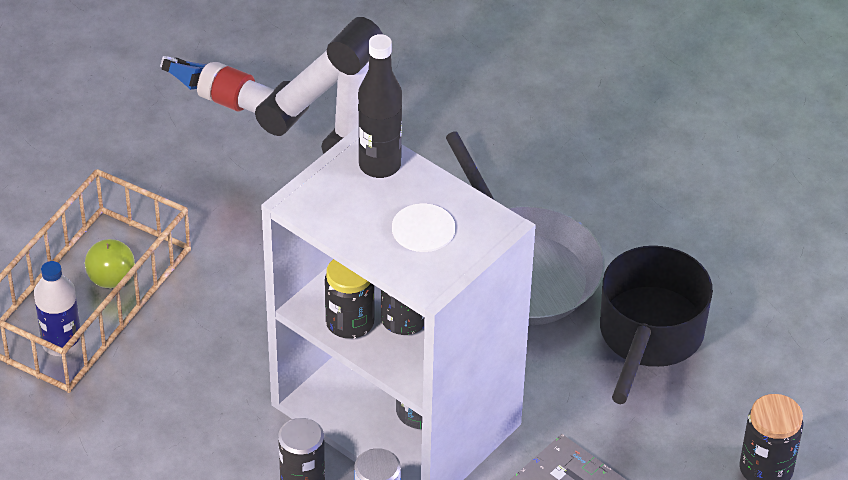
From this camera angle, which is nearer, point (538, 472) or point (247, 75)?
point (538, 472)

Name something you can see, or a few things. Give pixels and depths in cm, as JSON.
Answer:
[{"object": "bottle", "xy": [380, 113], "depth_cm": 330.2}]

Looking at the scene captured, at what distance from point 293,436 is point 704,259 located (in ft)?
2.627

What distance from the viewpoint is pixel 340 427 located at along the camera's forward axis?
363.3 centimetres

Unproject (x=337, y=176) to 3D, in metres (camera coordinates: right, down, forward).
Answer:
(-0.121, -0.089, 3.396)

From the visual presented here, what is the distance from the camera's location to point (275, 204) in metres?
3.357

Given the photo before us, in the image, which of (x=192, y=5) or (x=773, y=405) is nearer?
(x=773, y=405)

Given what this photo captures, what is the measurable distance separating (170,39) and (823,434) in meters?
1.356

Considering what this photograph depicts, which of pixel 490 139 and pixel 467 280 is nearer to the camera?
pixel 467 280

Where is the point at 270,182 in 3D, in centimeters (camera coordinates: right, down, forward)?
(-25.4, -9.5, 400.0)

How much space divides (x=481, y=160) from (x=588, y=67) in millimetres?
297

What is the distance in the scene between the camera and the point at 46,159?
402.8cm

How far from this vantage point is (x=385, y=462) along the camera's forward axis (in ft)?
11.345

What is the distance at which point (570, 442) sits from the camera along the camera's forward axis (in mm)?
3619

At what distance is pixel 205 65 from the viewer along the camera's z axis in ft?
12.870

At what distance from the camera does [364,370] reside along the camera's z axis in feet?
11.265

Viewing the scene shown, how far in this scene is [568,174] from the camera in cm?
402.3
